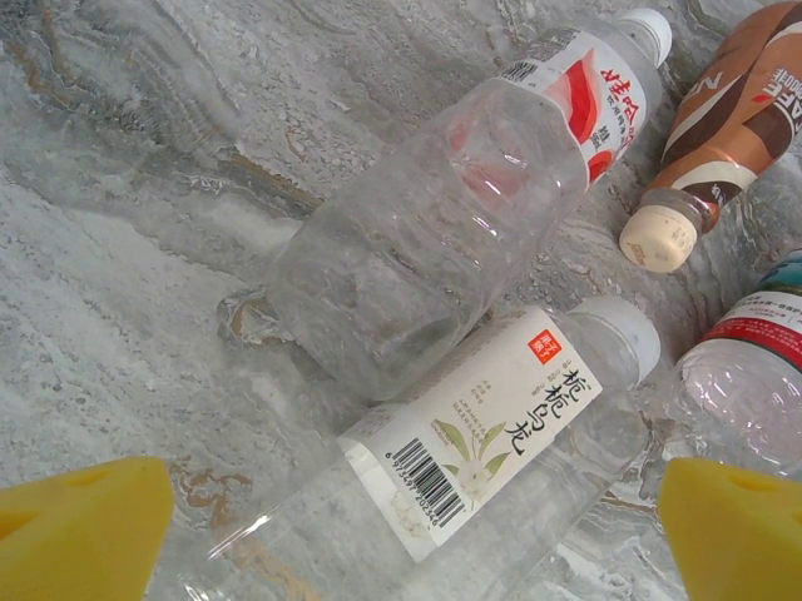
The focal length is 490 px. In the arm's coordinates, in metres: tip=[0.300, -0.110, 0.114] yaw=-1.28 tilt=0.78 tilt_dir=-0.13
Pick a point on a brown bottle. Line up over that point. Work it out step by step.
Brown bottle: at (739, 119)
Where the gripper would land: (314, 456)
Error right in the picture ≈ 0.189 m
Error up in the picture ≈ 0.154 m
Picture right, in the arm's axes = (cos(yaw), sin(yaw)) = (cos(-1.28), sin(-1.28)) = (0.287, -0.958)
Picture up, in the arm's axes = (-sin(yaw), cos(yaw)) = (0.958, 0.287)
Move = error right * picture right + error up * picture up = 0.189 * (0.287, -0.958) + 0.154 * (0.958, 0.287) = (0.202, -0.137) m
Goal = tip + move = (0.300, -0.110) + (0.202, -0.137) = (0.502, -0.247) m
Distance to move = sqrt(0.202^2 + (-0.137)^2) = 0.244 m
Lined up to begin with (within 0.02 m)? 0.244 >= 0.02, so no
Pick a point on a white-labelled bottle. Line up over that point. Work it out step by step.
White-labelled bottle: at (389, 276)
Where the gripper would land: (314, 456)
Error right in the picture ≈ 0.008 m
Error up in the picture ≈ 0.053 m
Picture right, in the arm's axes = (cos(yaw), sin(yaw)) = (cos(-1.28), sin(-1.28)) = (0.287, -0.958)
Picture up, in the arm's axes = (-sin(yaw), cos(yaw)) = (0.958, 0.287)
Move = error right * picture right + error up * picture up = 0.008 * (0.287, -0.958) + 0.053 * (0.958, 0.287) = (0.053, 0.008) m
Goal = tip + move = (0.300, -0.110) + (0.053, 0.008) = (0.353, -0.102) m
Distance to move = sqrt(0.053^2 + 0.008^2) = 0.054 m
Lined up to begin with (within 0.02 m)? 0.054 >= 0.02, so no
